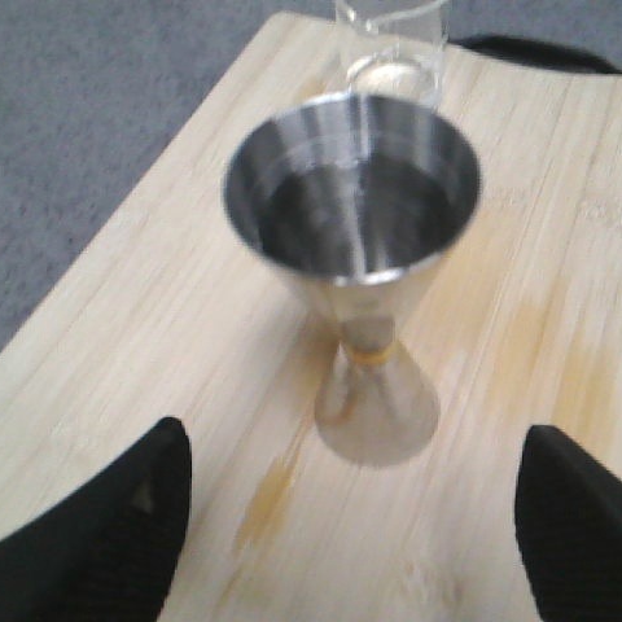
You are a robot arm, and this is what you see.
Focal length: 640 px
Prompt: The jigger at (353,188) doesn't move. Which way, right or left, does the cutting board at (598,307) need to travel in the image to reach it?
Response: left

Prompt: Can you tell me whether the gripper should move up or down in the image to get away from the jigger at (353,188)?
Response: down

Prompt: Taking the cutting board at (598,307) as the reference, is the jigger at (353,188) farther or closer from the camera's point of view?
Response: closer

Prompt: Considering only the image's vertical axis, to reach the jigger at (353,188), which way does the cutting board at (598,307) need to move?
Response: up

